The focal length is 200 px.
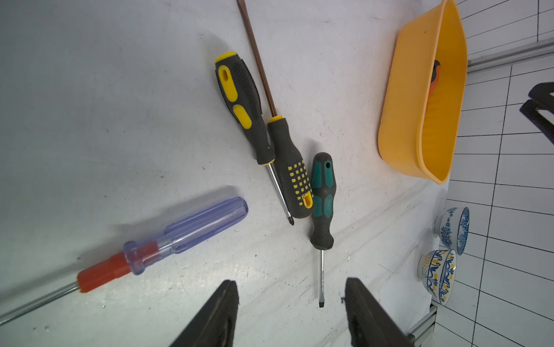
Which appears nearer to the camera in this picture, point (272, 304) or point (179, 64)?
point (179, 64)

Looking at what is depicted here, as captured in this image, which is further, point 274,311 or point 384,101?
point 384,101

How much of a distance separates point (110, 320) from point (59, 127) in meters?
0.11

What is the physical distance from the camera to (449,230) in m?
0.48

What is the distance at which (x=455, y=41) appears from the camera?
326mm

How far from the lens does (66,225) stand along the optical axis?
115 millimetres

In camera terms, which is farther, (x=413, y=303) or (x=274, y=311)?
(x=413, y=303)

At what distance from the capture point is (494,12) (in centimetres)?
45.2

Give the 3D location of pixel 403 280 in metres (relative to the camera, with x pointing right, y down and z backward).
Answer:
(0.281, 0.222, -0.426)

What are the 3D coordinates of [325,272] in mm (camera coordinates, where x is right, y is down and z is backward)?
(64, 123, -257)

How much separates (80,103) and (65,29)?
3.6cm

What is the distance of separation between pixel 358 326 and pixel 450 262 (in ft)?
1.84

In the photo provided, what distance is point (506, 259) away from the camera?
0.49 metres

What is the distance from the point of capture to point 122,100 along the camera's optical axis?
12.5 cm

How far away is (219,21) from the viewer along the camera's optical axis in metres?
0.15

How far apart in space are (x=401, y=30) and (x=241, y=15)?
0.31m

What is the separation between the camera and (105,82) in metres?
0.12

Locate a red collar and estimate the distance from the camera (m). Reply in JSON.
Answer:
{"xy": [105, 272], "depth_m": 0.116}
